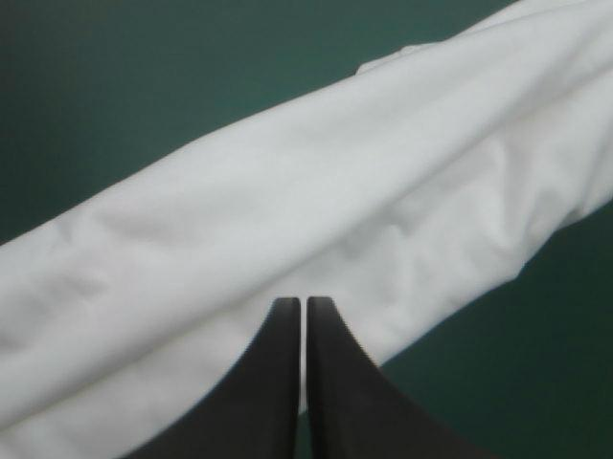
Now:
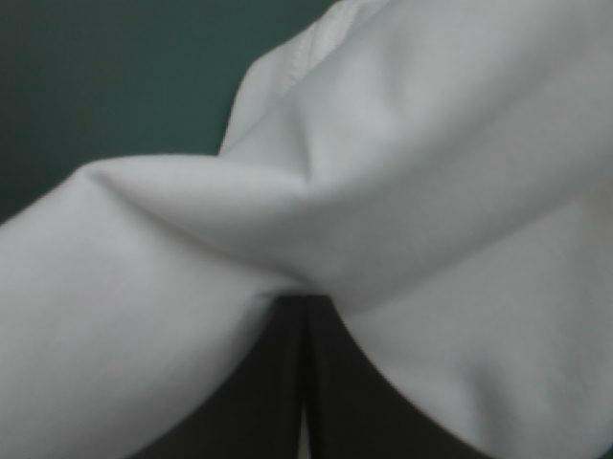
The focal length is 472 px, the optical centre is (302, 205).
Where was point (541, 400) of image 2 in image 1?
[504, 231]
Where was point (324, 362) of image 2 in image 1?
on the gripper
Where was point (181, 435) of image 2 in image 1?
on the gripper
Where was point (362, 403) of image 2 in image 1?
on the gripper
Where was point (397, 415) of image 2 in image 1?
on the gripper
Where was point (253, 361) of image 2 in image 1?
on the gripper
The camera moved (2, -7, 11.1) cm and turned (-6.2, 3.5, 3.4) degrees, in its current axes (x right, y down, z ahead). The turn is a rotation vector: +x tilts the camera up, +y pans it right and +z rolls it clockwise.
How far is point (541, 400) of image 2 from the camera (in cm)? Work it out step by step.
In image 1: (504, 231)
Lens distortion: small
With the camera's turn undone = (504, 231) rotated by (6.2, -3.5, -3.4) degrees = (471, 169)
Parallax in y = 169 − 400 = -231 px
Pixels from centre = 169 − 205 = -36 px
Depth = (focal length × move down − pixels from centre × move ahead) ÷ parallax = (472 × (-7) − (-36) × 11.1) ÷ (-231) = (-3304 − (-399.6)) ÷ (-231) = -2904.4 ÷ (-231) = 12.6 cm
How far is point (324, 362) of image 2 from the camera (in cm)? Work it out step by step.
In image 1: it moves with the camera, so can't triangulate
Estimated depth ≈ 8.5 cm
